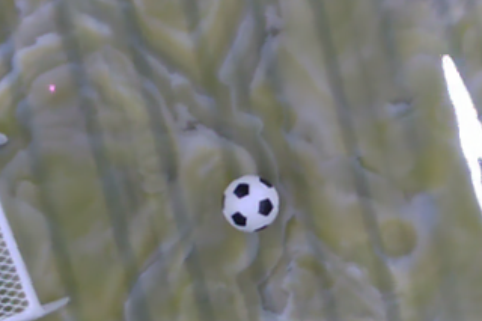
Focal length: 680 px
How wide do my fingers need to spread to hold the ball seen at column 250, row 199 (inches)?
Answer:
About 1.3 inches across.
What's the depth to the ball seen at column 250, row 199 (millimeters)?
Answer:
Looks like 410 millimeters.
